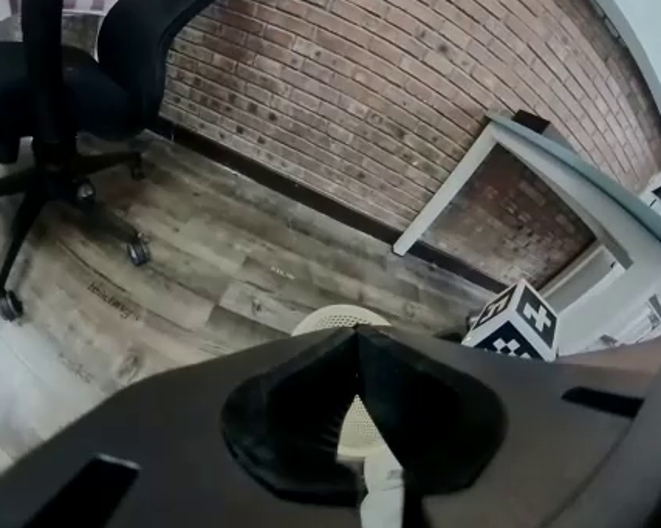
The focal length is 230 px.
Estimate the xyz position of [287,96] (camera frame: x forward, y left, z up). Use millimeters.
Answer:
(736, 178, 620)

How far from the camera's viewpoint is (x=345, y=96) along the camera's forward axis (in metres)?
0.708

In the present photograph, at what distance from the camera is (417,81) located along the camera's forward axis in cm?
62.4

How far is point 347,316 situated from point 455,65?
0.879 meters

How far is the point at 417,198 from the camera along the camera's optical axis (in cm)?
96.7

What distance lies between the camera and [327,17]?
515mm

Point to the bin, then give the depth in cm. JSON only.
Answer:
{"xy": [333, 318], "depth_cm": 48.4}

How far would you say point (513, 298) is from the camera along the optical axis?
18.4cm

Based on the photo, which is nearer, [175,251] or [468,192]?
[175,251]

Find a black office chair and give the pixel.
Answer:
[58, 68]

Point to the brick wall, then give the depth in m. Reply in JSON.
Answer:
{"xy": [381, 51], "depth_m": 0.574}

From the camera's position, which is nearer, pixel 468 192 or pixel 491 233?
pixel 468 192

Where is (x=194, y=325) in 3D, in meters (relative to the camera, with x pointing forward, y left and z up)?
(0.579, 0.350, -0.170)

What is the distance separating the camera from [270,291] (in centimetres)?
73.9

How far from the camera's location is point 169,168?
830 mm

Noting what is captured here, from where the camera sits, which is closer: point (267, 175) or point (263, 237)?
point (263, 237)

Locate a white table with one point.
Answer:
(584, 189)

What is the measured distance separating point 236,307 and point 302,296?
0.696 ft

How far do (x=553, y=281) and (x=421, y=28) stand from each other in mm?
1685

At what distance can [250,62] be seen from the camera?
65.5 cm

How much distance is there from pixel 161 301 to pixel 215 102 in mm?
786
